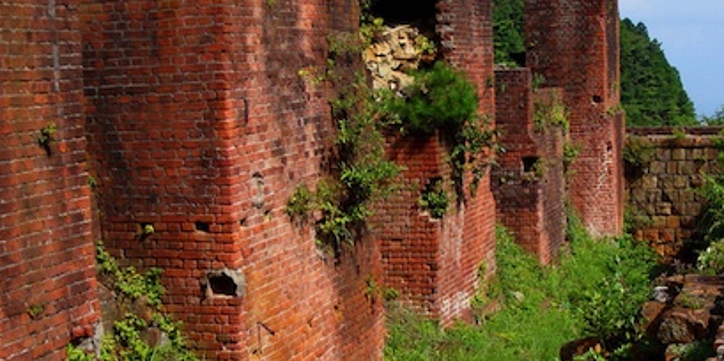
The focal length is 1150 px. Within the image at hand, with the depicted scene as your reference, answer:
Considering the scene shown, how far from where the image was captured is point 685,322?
801cm

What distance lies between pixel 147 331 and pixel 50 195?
257cm

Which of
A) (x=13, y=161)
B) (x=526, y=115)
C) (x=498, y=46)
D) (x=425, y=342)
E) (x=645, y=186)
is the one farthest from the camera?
(x=498, y=46)

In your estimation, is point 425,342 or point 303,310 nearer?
point 303,310

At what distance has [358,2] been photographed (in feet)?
35.6

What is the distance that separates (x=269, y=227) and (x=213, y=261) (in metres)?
0.58

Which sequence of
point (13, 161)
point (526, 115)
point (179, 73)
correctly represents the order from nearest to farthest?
point (13, 161) → point (179, 73) → point (526, 115)

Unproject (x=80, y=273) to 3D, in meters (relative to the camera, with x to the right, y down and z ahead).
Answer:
(-1.40, 0.46, 5.98)

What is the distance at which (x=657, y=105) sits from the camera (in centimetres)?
3164

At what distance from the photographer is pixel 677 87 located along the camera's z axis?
112 feet

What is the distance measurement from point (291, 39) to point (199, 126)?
128 centimetres

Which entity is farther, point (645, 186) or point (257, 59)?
point (645, 186)

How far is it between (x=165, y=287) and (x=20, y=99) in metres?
2.79

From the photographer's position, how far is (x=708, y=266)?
405 inches

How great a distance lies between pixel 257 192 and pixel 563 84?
1084 centimetres

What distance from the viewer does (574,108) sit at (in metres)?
18.2

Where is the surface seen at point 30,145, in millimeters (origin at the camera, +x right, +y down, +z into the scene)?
(-1549, -164, 5624)

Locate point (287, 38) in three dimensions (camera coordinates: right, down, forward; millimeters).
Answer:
(-554, -1072, 8756)

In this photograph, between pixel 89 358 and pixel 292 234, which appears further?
pixel 292 234

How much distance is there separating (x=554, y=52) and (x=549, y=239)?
11.9ft

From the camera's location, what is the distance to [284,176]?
870cm

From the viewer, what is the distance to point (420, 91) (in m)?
12.0

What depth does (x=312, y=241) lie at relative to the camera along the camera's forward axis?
913cm
